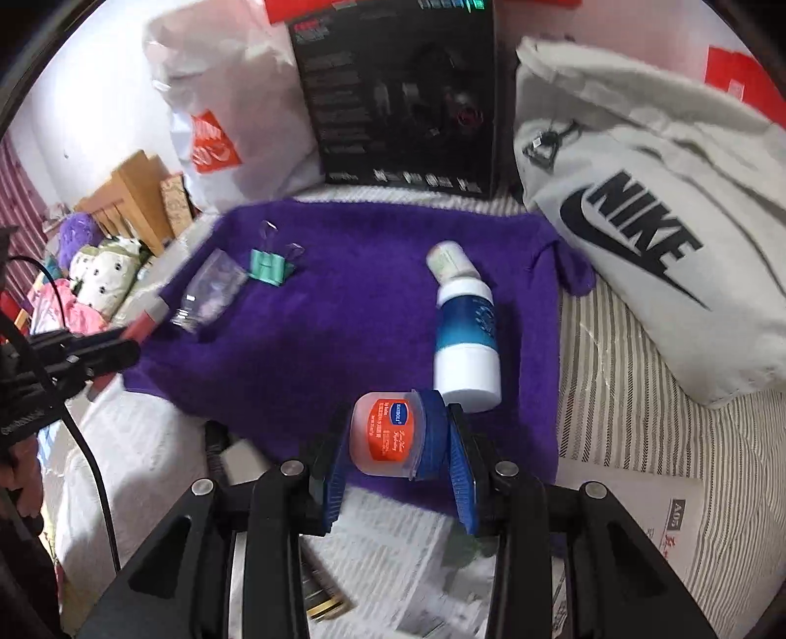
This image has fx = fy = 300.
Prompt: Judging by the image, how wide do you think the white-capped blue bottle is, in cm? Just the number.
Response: 3.4

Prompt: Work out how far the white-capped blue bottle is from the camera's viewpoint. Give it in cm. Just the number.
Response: 15.1

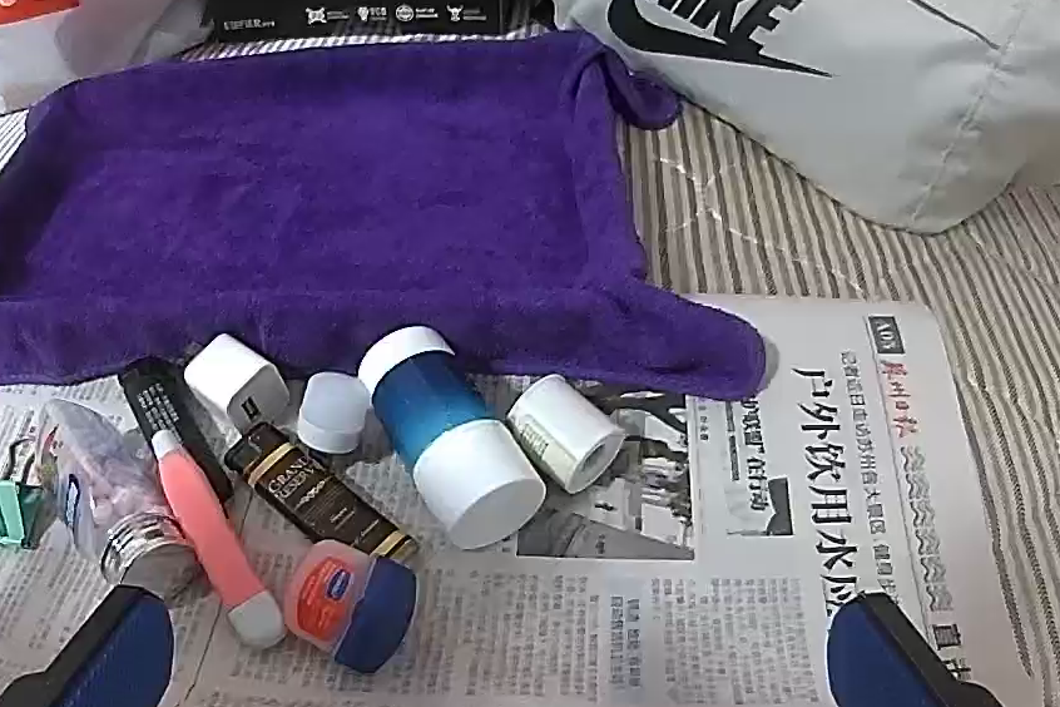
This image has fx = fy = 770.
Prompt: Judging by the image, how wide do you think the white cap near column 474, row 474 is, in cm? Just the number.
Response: 3.3

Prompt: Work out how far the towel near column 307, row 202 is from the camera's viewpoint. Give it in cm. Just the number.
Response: 36.9

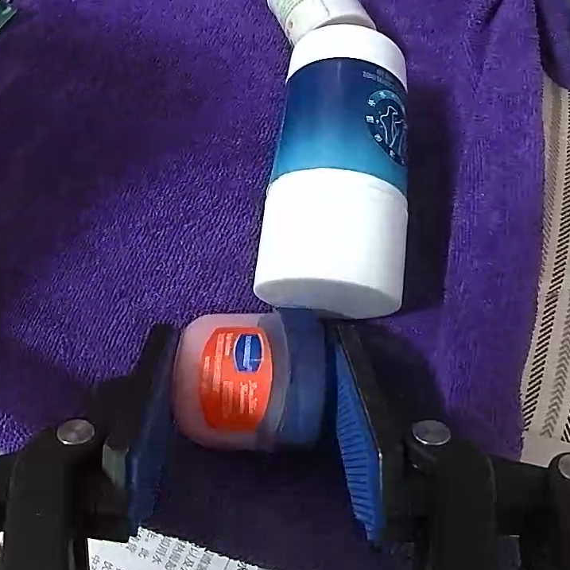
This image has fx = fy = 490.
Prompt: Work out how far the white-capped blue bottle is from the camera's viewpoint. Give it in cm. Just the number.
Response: 10.2

